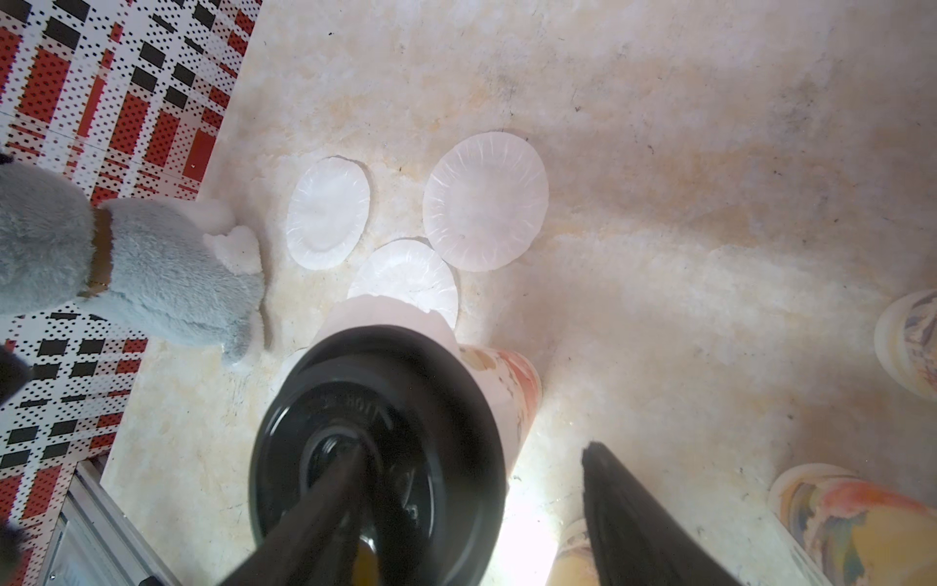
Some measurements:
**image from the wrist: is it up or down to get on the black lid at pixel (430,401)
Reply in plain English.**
In the wrist camera frame, the gripper points at the black lid at pixel (430,401) by going up.

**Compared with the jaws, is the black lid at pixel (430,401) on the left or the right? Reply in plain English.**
To bring the tool in line with the black lid at pixel (430,401), nudge it left.

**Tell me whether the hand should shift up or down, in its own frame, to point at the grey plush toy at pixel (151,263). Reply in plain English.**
In gripper coordinates, pointing straight at the grey plush toy at pixel (151,263) requires the gripper to move down.

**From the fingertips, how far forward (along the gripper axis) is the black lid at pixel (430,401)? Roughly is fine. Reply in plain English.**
In the gripper's forward direction, the gap from the tips to the black lid at pixel (430,401) measures 5 mm.

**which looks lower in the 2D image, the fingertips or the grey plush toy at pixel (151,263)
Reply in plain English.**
The fingertips are lower in the 2D image.

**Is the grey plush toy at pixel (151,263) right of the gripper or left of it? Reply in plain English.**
The side of the gripper that the grey plush toy at pixel (151,263) is on is the left.

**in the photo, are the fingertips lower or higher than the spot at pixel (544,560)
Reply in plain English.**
The fingertips are higher in the photo.

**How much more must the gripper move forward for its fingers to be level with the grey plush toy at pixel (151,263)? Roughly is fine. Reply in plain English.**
The axial distance from the jaws to the grey plush toy at pixel (151,263) is 208 mm.

